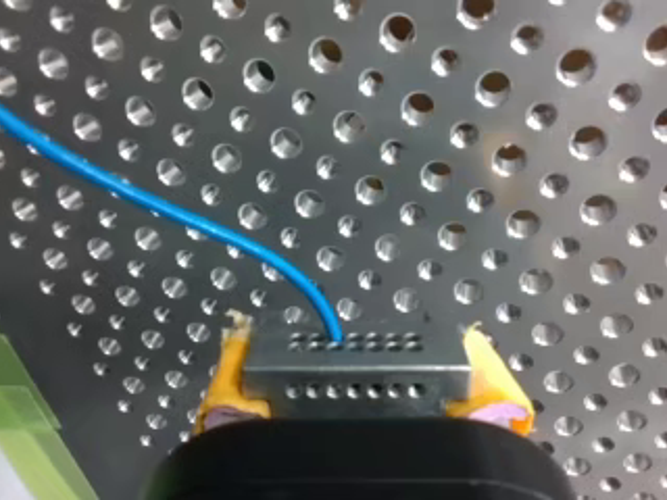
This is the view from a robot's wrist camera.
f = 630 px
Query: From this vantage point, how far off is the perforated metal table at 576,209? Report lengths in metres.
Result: Approximately 0.175 metres.
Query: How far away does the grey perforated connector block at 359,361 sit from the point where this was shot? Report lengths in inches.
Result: Approximately 4.3 inches.
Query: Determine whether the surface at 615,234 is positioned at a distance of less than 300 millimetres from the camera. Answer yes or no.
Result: Yes.
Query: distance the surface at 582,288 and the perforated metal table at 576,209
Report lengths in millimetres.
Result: Approximately 27 millimetres.
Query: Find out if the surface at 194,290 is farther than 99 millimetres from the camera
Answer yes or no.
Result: Yes.
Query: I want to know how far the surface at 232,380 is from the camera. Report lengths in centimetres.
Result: Approximately 11.3 centimetres.
